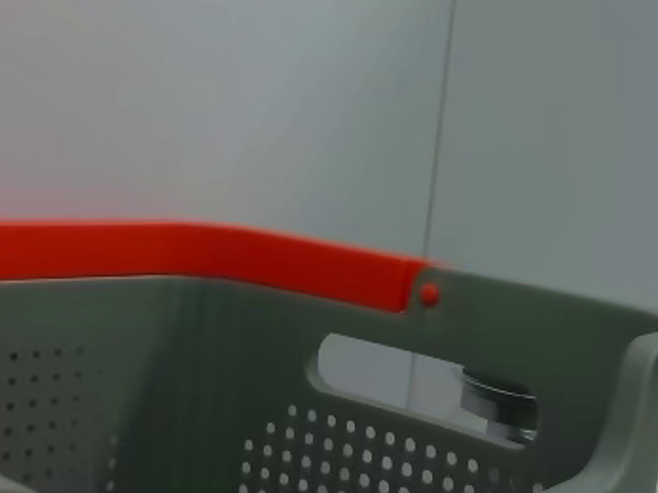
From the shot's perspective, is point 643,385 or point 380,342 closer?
point 643,385

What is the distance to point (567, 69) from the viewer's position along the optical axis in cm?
79.0

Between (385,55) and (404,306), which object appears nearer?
(404,306)

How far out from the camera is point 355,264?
1.608ft

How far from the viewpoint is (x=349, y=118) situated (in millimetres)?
627

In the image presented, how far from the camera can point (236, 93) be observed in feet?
1.848

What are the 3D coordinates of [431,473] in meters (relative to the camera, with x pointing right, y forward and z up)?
(0.041, 0.470, -0.091)

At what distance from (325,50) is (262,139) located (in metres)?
0.063

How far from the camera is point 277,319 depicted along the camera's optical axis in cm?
51.0

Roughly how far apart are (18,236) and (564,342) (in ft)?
0.713

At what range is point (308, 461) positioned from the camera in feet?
1.653

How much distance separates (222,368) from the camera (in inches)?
20.49

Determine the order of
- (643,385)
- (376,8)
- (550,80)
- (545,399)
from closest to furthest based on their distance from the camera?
(643,385)
(545,399)
(376,8)
(550,80)

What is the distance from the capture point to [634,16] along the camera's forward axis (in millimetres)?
854

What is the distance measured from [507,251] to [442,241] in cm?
7.8

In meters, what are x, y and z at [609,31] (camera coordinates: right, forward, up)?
(0.202, 0.828, 0.156)

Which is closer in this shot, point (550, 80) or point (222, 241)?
point (222, 241)

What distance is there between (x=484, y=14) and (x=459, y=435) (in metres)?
0.328

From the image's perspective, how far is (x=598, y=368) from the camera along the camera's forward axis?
413mm

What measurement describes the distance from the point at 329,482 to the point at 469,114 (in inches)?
11.55

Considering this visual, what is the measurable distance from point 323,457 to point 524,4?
14.31 inches

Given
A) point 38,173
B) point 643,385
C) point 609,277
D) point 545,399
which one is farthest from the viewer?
point 609,277

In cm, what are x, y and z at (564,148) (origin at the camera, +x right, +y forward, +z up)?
(16.4, 80.4, 6.8)
